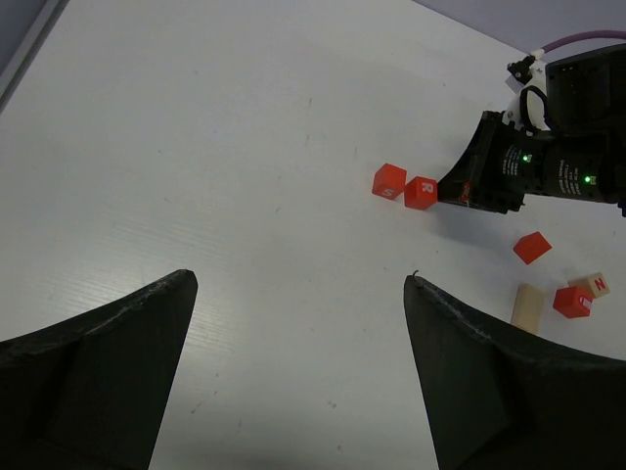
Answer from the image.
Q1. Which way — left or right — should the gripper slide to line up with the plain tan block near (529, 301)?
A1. right

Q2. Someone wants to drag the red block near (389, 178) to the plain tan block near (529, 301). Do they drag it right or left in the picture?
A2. right

